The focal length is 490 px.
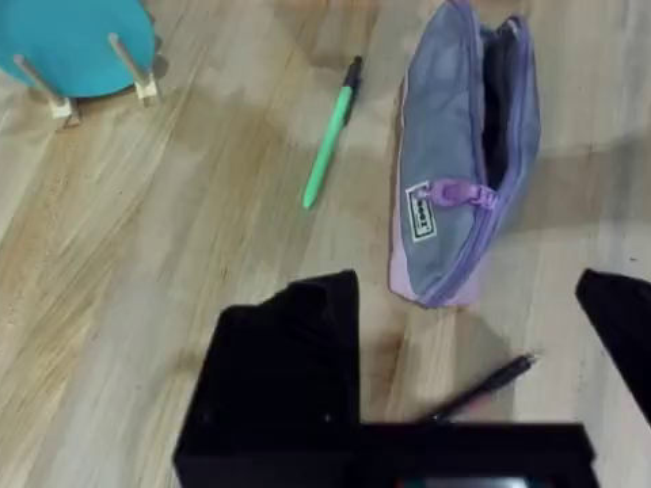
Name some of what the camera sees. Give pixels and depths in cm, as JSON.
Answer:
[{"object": "black pen", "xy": [476, 393], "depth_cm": 35.7}]

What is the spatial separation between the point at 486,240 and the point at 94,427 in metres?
0.300

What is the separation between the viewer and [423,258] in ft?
1.100

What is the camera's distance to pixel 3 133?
42.1cm

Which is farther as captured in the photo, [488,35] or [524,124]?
[488,35]

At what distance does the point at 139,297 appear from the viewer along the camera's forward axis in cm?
38.3

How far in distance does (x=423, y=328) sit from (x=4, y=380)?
306mm

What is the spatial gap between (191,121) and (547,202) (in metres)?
0.305

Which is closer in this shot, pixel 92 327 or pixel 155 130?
pixel 92 327

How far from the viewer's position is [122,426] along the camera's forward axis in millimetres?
358

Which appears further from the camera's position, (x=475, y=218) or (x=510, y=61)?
(x=510, y=61)

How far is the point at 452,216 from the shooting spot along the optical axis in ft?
1.030

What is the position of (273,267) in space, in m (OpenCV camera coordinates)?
(-0.040, 0.019, 0.388)

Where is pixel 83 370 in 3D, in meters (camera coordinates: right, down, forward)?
(-0.175, 0.092, 0.369)

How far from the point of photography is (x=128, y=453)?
1.159 feet

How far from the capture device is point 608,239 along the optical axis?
394mm

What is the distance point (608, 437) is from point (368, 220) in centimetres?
24.3

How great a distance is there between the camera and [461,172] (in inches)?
12.31
